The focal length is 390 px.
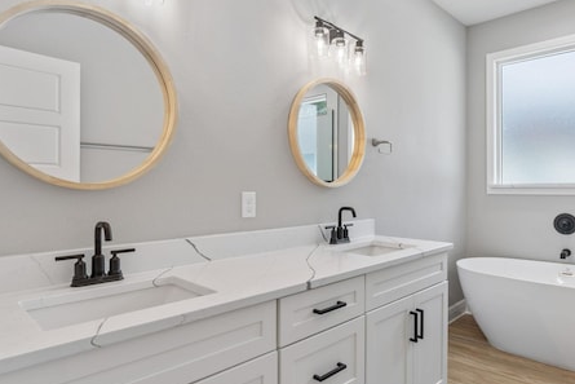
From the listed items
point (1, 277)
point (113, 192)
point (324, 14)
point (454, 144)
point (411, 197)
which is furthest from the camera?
point (454, 144)

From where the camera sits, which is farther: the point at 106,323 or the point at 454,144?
the point at 454,144

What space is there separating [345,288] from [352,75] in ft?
4.55

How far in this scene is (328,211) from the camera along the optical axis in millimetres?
2179

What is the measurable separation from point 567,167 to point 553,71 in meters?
0.83

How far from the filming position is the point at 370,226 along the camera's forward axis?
240 centimetres

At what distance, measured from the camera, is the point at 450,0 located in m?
2.99

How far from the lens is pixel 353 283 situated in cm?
147

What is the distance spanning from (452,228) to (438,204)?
0.36 m

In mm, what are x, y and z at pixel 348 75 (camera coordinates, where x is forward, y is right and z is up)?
(2275, 372, 699)

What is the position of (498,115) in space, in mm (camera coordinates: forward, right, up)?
(3357, 1950, 704)

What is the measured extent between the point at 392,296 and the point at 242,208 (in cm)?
77

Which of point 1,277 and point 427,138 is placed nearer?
point 1,277

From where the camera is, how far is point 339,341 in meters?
1.41

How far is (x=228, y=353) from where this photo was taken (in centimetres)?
108

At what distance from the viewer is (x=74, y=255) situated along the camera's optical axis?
1309 mm

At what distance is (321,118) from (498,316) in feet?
6.07

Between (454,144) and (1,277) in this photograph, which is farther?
(454,144)

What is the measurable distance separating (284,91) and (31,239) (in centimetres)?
122

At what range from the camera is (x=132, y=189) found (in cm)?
148

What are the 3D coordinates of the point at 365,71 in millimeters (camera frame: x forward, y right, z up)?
(2321, 485, 741)

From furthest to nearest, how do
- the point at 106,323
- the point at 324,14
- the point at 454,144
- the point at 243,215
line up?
the point at 454,144 > the point at 324,14 > the point at 243,215 > the point at 106,323

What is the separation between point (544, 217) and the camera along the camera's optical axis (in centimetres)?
303
